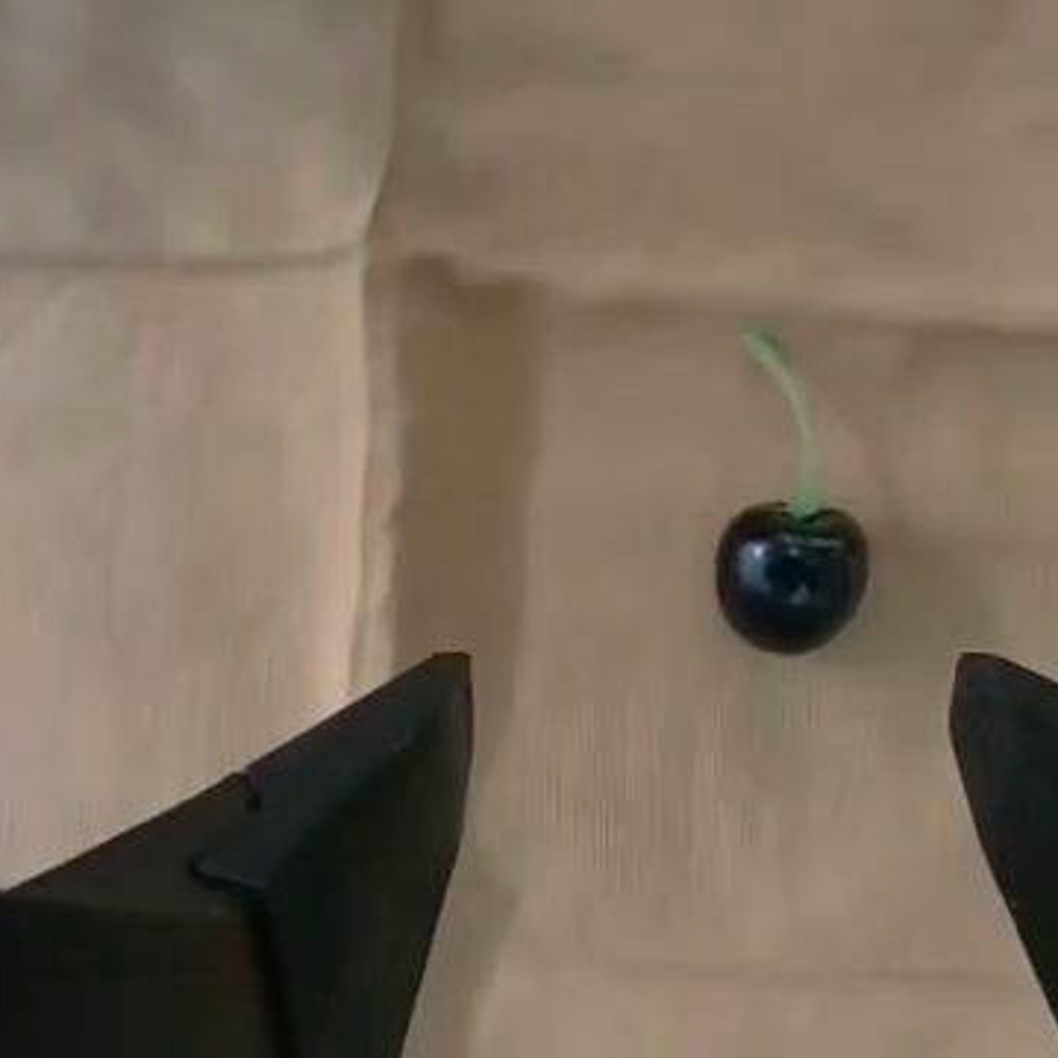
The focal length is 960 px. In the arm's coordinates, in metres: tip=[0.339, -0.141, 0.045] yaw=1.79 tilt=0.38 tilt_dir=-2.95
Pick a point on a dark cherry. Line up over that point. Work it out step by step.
Dark cherry: at (794, 559)
Where the gripper would land: (704, 661)
Offset right in the picture: about 0.013 m
Offset up in the picture: about 0.018 m
Picture right, in the arm's axes = (cos(yaw), sin(yaw)) = (cos(1.79), sin(1.79)) = (-0.217, 0.976)
Picture up, in the arm's axes = (-sin(yaw), cos(yaw)) = (-0.976, -0.217)
Move = offset right * picture right + offset up * picture up = 0.013 * (-0.217, 0.976) + 0.018 * (-0.976, -0.217) = (-0.020, 0.009) m
Target = tip + move = (0.339, -0.141) + (-0.020, 0.009) = (0.319, -0.132) m
Length of the move = sqrt((-0.020)^2 + 0.009^2) = 0.022 m
Lined up before moving (within 0.02 m)? 0.022 >= 0.02, so no
